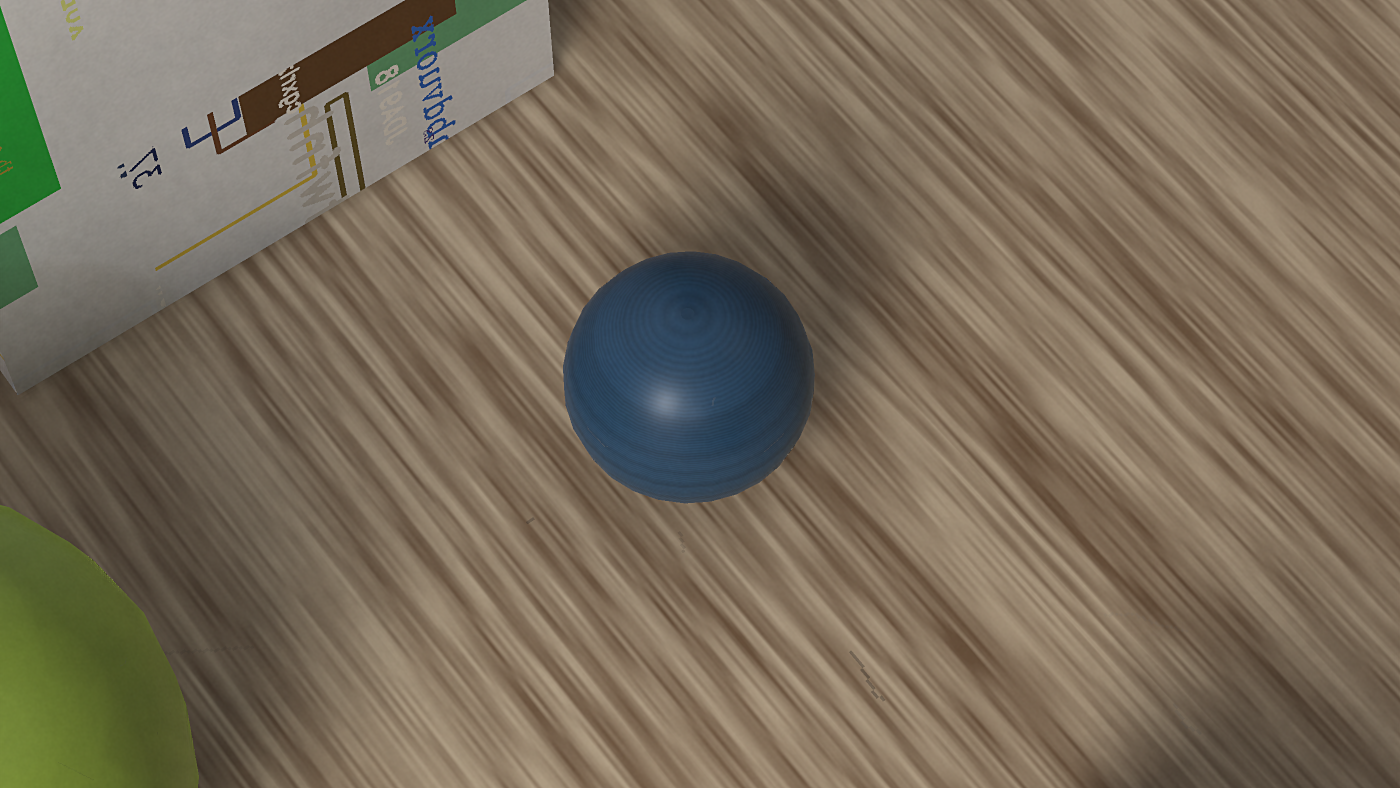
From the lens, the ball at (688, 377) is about 16.3 inches away.
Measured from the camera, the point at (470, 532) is 17.3 inches away.
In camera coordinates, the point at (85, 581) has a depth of 14.9 inches.
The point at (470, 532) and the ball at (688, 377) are 1.7 inches apart.
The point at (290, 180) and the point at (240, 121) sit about 0.8 inches from each other.
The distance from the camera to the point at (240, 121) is 17.0 inches.
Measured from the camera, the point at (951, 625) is 17.0 inches away.
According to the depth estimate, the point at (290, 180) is 17.7 inches from the camera.
